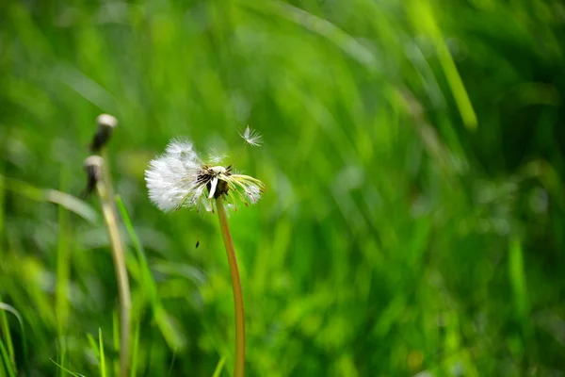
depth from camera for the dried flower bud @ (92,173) I'd say 34.0 cm.
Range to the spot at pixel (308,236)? About 47.7 cm from the camera.
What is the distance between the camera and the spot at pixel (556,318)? Approximately 44.8 cm.
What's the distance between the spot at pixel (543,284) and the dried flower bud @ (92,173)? Straight line: 22.3 cm.
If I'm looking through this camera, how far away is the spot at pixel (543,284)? Approximately 46.8 cm.
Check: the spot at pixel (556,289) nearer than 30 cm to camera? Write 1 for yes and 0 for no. 0
